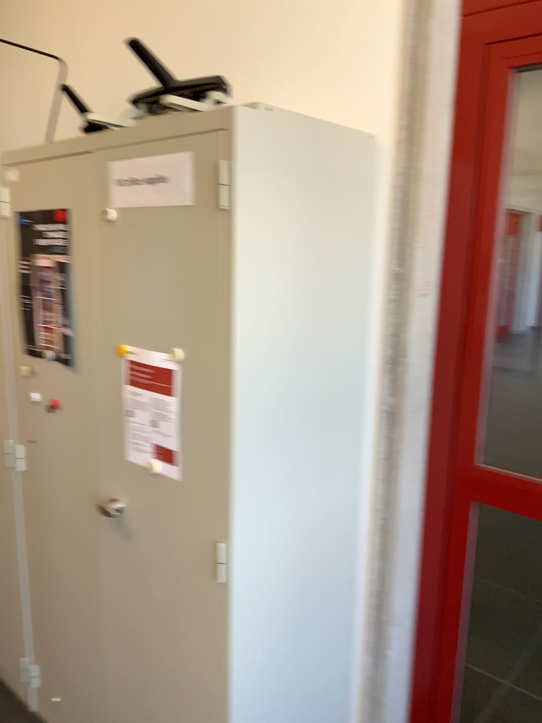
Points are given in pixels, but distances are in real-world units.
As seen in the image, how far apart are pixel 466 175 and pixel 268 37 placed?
0.71 metres

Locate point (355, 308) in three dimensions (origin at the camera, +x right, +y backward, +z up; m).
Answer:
(0.22, -1.56, 0.12)

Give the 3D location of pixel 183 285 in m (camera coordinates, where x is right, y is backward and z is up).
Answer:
(-0.18, -1.27, 0.14)

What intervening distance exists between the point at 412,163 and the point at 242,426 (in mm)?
768

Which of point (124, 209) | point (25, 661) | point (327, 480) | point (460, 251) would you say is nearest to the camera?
point (124, 209)

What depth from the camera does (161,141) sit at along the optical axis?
1.26 meters

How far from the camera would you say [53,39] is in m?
2.39

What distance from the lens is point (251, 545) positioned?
4.54 feet

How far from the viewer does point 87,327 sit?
1.53 metres

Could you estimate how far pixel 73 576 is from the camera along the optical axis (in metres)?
1.74

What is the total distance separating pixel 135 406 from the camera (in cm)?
143

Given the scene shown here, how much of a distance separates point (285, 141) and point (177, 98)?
0.93 feet

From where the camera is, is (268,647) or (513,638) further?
(513,638)

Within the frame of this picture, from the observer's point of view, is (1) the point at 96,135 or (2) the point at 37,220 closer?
(1) the point at 96,135

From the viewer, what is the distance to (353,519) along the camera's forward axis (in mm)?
1706

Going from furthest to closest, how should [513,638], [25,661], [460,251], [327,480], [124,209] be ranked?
[513,638], [25,661], [327,480], [460,251], [124,209]

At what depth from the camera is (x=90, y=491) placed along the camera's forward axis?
1.63m

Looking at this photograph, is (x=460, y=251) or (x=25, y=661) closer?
(x=460, y=251)

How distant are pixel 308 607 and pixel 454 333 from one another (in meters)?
0.82

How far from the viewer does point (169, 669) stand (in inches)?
58.0

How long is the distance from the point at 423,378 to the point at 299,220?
558 millimetres

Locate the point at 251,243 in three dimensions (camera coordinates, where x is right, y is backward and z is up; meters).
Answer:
(-0.04, -1.23, 0.23)

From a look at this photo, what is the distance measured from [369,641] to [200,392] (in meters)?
0.97
